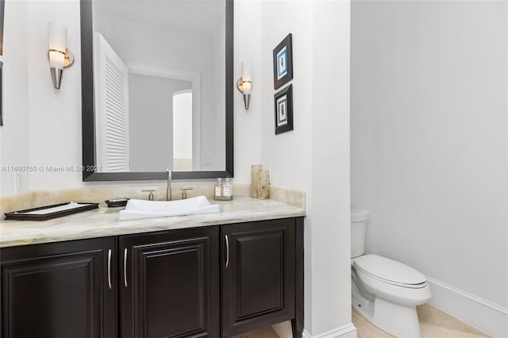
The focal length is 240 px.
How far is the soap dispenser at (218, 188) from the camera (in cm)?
168.3
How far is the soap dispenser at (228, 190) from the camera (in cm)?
167.1
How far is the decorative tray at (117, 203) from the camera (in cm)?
141.3
